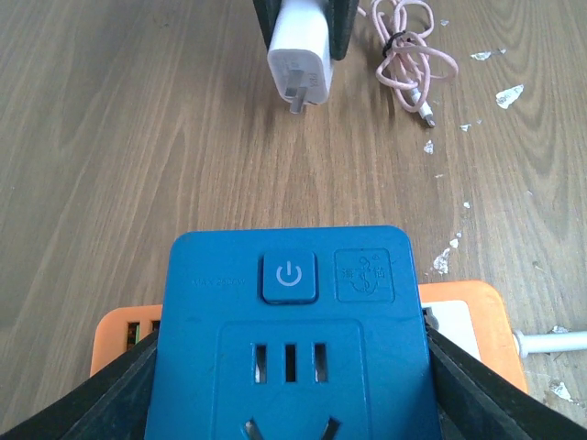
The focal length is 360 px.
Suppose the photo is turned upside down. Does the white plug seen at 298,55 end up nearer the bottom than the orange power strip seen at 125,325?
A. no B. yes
B
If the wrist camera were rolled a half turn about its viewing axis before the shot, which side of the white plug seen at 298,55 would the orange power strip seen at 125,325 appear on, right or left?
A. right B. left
A
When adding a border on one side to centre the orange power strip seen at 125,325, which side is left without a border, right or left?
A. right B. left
A
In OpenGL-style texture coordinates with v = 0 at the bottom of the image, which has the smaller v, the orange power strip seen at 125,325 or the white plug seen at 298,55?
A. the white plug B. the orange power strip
B
